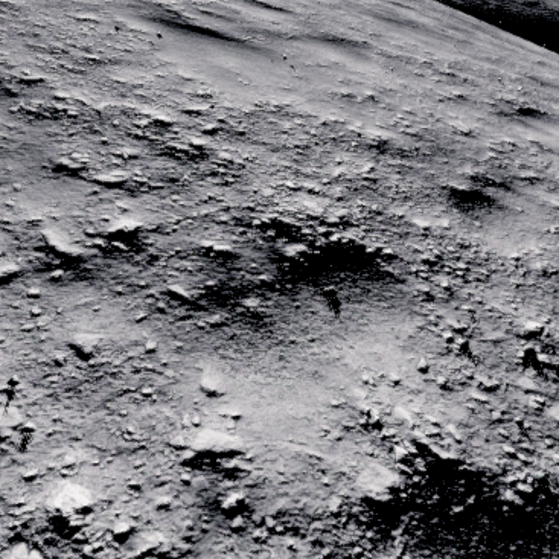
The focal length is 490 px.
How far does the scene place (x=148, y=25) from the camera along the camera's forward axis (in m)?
3.89

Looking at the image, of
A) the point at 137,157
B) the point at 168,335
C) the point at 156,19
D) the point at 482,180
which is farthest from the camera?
the point at 156,19

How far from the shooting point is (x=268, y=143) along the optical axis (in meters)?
2.81

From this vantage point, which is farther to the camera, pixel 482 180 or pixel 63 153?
pixel 482 180

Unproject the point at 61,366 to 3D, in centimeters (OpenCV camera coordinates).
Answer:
(-62, 24, 141)

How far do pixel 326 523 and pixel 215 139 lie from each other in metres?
2.02

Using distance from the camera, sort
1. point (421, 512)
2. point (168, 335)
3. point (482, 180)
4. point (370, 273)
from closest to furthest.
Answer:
1. point (421, 512)
2. point (168, 335)
3. point (370, 273)
4. point (482, 180)

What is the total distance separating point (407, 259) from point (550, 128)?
11.4ft

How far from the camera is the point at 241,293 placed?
182 cm

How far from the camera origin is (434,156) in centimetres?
334

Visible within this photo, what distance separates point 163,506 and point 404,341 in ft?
3.39

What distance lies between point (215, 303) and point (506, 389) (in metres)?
1.09

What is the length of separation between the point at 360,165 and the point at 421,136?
3.10ft

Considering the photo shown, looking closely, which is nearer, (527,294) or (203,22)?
(527,294)

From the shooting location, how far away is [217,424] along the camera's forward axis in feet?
4.64

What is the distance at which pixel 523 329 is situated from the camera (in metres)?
2.13

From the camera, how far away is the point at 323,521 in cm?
131

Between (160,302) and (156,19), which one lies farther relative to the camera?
(156,19)

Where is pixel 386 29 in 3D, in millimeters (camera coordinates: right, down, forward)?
(1460, -3450, 6398)

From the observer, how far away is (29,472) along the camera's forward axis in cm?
119

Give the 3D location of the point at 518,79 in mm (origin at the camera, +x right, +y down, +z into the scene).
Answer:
(3079, -2597, 6120)

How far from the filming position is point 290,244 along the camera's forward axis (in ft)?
6.98

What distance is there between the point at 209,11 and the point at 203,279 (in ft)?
13.3
